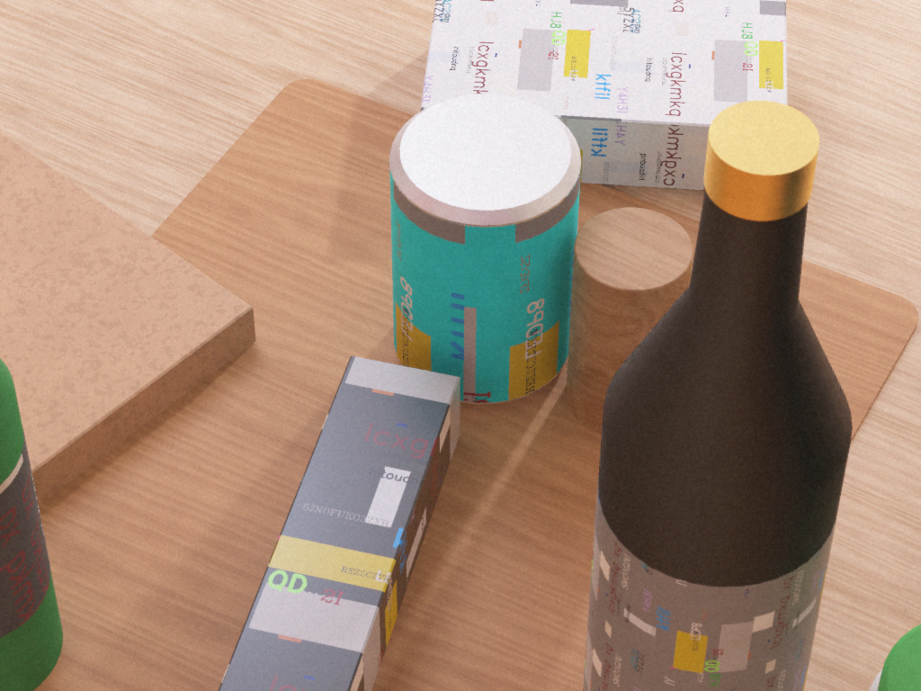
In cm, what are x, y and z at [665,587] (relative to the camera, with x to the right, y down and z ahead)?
(6.3, 7.5, 74.7)

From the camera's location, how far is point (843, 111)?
1.115m

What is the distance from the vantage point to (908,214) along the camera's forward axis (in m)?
1.068

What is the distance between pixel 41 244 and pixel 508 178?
0.220 m

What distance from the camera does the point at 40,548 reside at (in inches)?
33.81

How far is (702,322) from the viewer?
0.693 m

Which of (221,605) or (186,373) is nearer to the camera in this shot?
(221,605)

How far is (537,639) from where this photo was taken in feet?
2.983

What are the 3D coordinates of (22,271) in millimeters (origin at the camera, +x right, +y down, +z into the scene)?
(-183, -31, 1009)

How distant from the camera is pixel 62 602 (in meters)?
0.920

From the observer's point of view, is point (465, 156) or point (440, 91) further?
point (440, 91)

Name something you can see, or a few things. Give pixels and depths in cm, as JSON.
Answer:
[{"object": "bottle", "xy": [723, 444], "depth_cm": 70.4}, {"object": "can", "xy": [484, 244], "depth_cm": 91.6}]

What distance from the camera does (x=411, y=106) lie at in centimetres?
111.5

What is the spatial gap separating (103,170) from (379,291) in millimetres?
147

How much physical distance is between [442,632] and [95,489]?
0.507 ft

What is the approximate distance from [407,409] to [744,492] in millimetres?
252

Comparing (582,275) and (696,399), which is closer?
(696,399)

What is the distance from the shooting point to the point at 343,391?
94.5cm
